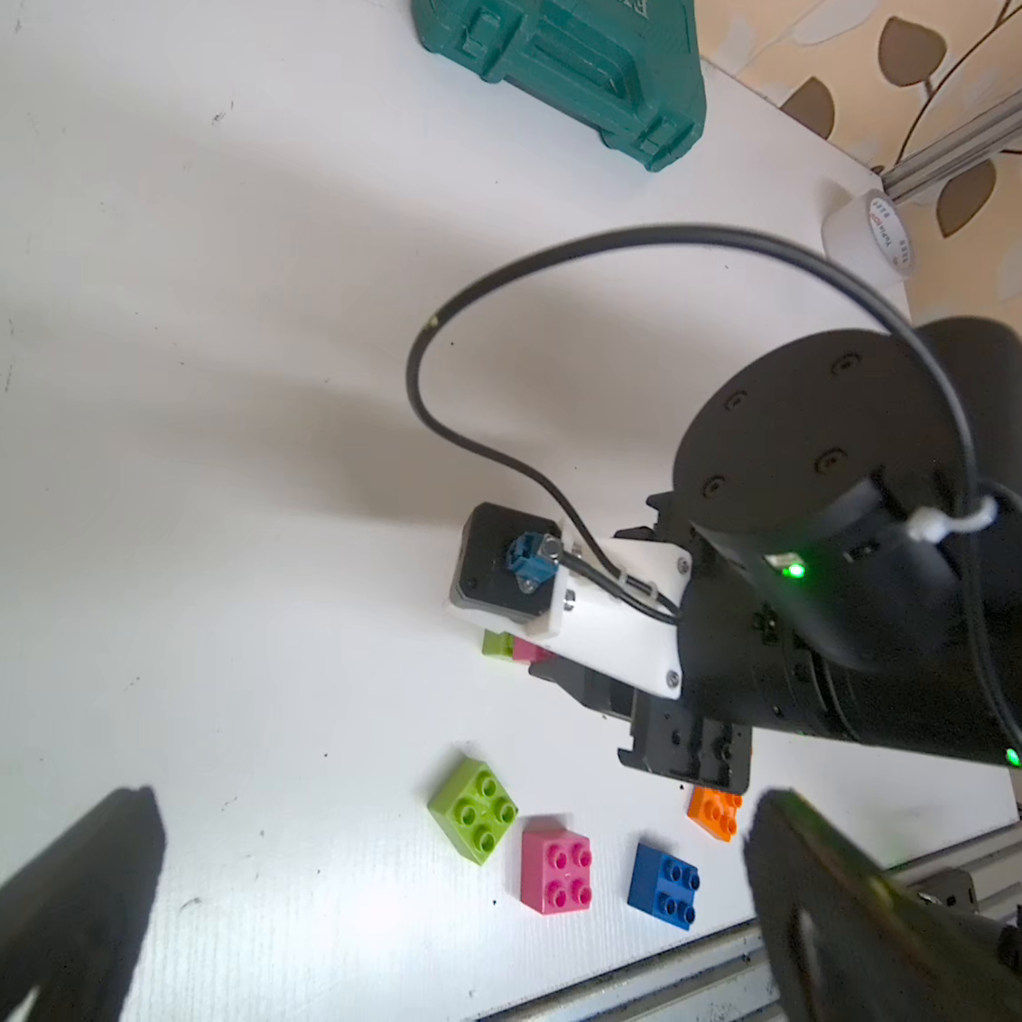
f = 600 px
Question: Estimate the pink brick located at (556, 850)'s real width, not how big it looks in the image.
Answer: 3.6cm.

